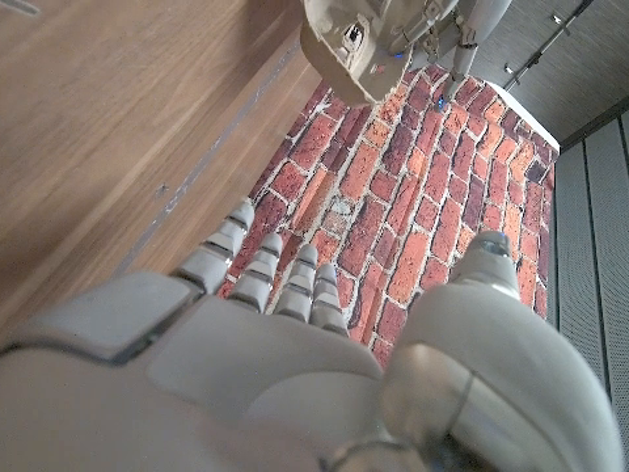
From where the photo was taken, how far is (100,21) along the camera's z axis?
13.5 centimetres

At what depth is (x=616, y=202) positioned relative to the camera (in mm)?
1429

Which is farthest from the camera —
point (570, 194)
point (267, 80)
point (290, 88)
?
point (570, 194)

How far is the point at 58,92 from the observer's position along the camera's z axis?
0.432 ft

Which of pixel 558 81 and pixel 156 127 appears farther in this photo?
pixel 558 81

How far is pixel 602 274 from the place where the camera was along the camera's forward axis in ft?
4.293

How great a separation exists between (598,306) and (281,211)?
5.011 ft

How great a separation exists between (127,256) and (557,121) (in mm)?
2540

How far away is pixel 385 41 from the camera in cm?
38.1

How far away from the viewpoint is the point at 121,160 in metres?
0.191

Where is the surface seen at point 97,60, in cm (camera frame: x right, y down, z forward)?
(-10.0, -7.5, 14.2)

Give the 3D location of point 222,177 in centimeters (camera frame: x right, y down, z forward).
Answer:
(-12.4, -7.2, 40.1)

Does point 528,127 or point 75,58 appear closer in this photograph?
point 75,58

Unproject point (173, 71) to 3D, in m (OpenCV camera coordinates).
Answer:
(-0.092, -0.099, 0.199)

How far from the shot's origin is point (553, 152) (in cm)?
104.2

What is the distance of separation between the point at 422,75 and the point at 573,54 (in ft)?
4.463

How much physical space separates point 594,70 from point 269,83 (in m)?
2.193

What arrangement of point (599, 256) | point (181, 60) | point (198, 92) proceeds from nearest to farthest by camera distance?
point (181, 60) < point (198, 92) < point (599, 256)

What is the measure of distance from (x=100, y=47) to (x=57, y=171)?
0.191 ft

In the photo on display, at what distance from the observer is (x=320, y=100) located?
31.77 inches

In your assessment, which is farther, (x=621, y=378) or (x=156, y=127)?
(x=621, y=378)

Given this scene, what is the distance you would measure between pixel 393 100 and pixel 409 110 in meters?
0.058

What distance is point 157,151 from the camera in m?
0.225
